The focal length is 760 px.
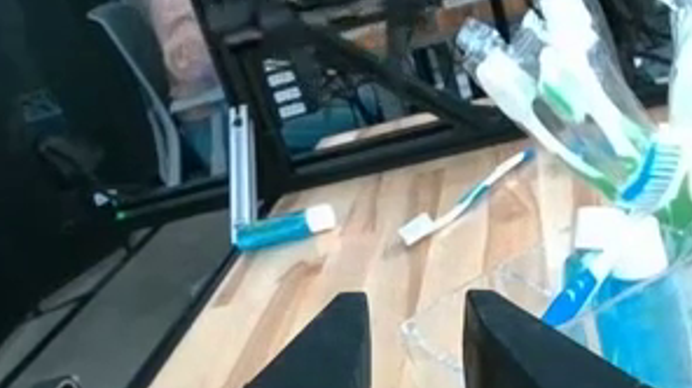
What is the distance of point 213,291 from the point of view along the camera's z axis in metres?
0.64

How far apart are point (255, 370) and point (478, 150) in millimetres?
366

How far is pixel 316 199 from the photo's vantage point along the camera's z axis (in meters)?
0.78

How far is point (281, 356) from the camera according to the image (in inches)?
3.28

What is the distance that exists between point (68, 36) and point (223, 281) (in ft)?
10.62

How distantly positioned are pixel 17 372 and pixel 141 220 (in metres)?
2.12

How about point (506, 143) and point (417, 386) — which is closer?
point (417, 386)

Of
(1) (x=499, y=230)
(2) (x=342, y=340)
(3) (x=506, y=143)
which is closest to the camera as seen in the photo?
(2) (x=342, y=340)

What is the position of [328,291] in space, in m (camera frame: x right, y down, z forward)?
(-0.013, 0.073, 0.575)

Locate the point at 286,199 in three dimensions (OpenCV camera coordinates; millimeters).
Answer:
(-63, 6, 814)

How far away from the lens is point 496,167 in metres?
0.71

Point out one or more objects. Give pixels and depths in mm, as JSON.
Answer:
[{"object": "loose toothbrush", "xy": [466, 204], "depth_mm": 641}]

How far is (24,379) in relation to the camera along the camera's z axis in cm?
264.6

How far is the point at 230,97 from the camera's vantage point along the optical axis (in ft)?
2.64

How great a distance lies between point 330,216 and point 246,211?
0.10 m

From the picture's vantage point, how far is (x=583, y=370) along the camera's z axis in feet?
0.26

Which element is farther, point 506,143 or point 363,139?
point 363,139

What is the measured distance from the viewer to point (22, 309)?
10.143 feet
